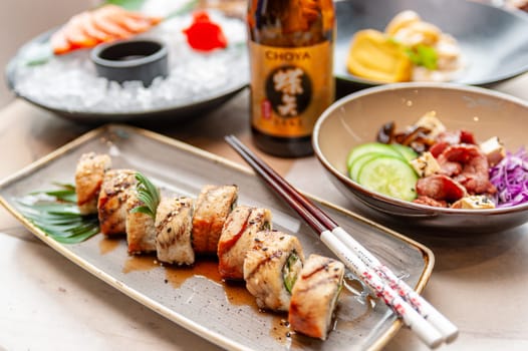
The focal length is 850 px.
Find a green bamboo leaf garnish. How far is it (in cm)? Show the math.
Location: (59, 215)
Endpoints: (17, 199), (96, 233)
Span in the image = sqrt((96 - 17)^2 + (233 - 199)^2) = 86 px
Physical span ≈ 6.8 cm
Depth = focal length * physical span / span in the image = 850 * 6.8 / 86 = 67.2 cm
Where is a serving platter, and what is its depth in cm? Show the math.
Location: (134, 98)
Endpoints: (9, 86), (248, 68)
Span in the image = sqrt((248 - 9)^2 + (86 - 68)^2) = 240 px
Physical span ≈ 22.9 cm
Depth = focal length * physical span / span in the image = 850 * 22.9 / 240 = 81.1 cm
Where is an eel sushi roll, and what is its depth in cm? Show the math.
Location: (315, 296)
Endpoints: (305, 334), (326, 257)
Span in the image = sqrt((326 - 305)^2 + (334 - 257)^2) = 80 px
Physical span ≈ 5.3 cm
Depth = focal length * physical span / span in the image = 850 * 5.3 / 80 = 56.3 cm
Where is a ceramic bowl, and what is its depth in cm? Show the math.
Location: (132, 60)
Endpoints: (91, 59), (167, 61)
Span in the image = sqrt((167 - 91)^2 + (61 - 59)^2) = 76 px
Physical span ≈ 7.2 cm
Depth = focal length * physical span / span in the image = 850 * 7.2 / 76 = 80.5 cm
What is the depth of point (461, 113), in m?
0.738
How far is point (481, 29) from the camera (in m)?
0.922
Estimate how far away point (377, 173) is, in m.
0.679
